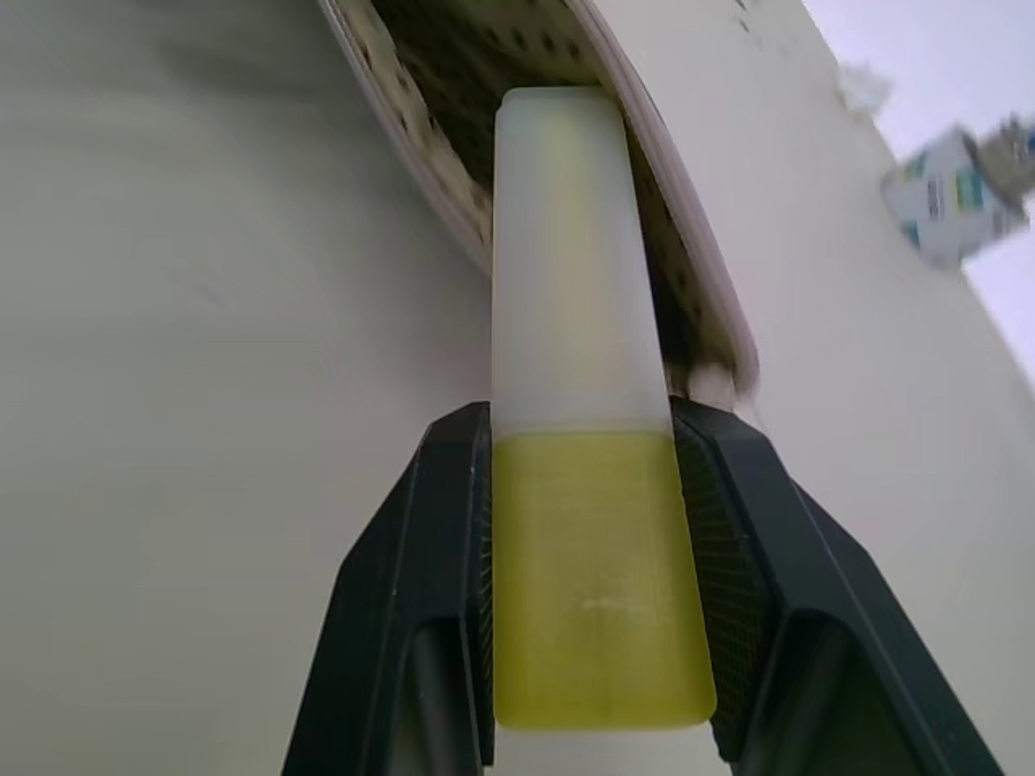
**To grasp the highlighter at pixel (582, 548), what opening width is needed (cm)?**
2.4 cm

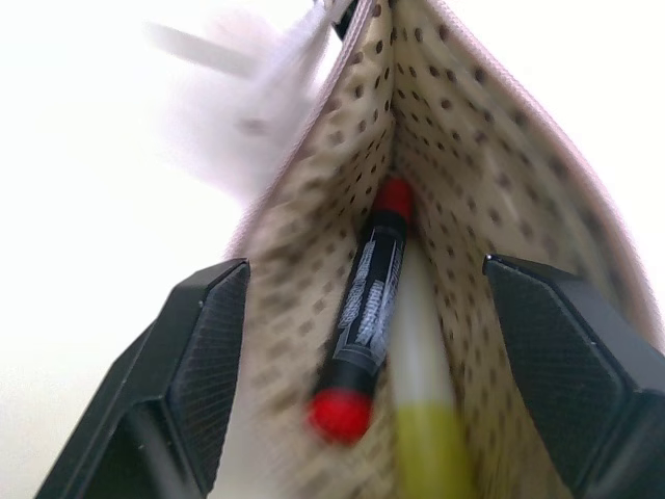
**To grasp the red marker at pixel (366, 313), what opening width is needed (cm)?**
1.9 cm

